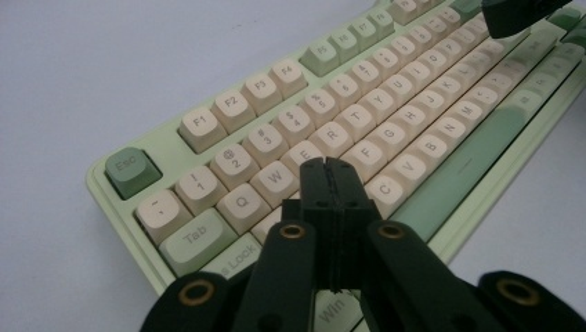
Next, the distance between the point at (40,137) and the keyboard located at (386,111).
8.3 in.

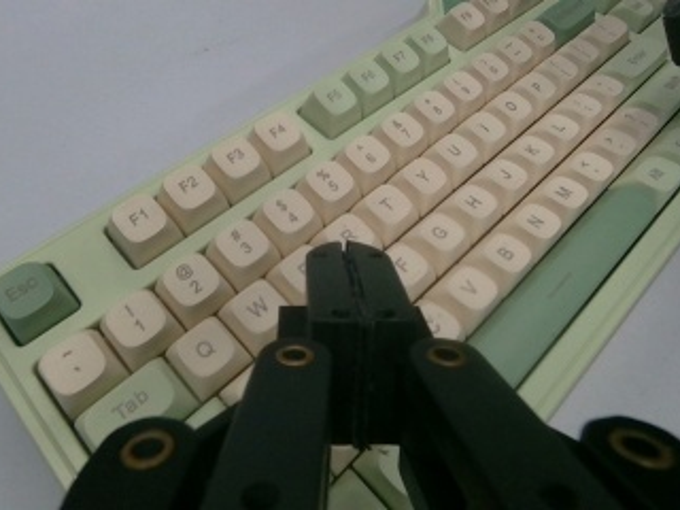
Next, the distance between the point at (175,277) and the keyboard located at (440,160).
4.1 in.

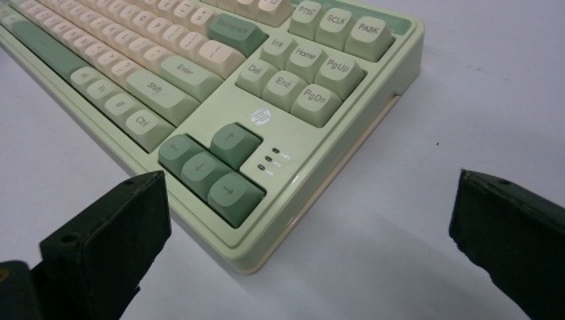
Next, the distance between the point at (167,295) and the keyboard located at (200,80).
4.2 in.

